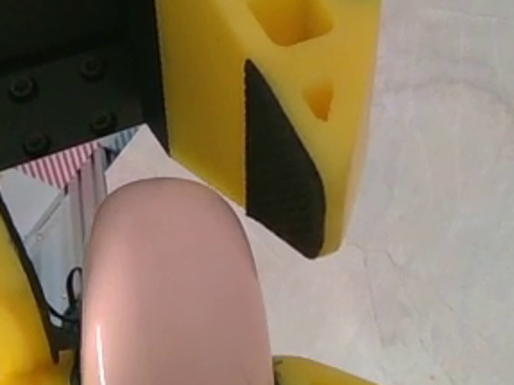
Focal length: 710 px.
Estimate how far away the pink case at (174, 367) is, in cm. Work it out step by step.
Physical size ≈ 2.0 cm
Edges: (79, 367), (274, 367)
Size in pixels = 274 − 79 = 195 px
Depth = focal length × physical size / size in pixels = 710 × 2.0 / 195 = 7.3 cm
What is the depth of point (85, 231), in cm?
78.0
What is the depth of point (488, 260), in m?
0.355
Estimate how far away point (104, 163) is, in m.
0.833
